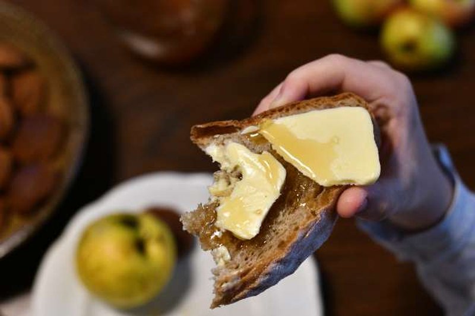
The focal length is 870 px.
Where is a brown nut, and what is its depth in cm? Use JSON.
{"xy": [37, 138], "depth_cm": 59.9}
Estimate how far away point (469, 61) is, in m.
0.632
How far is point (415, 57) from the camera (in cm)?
61.5
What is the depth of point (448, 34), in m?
0.617
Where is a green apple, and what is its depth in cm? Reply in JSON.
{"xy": [126, 258], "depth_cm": 55.5}
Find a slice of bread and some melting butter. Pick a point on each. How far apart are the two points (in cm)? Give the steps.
Slice of bread: at (279, 223), depth ≈ 40.9 cm
Melting butter: at (327, 145), depth ≈ 40.7 cm
Gap across the image ≈ 4.3 cm
Depth gap = 40.9 − 40.7 = 0.2 cm
Straight-line distance = √(gap across the image² + depth gap²) = √(4.3² + 0.2²) = 4.3 cm
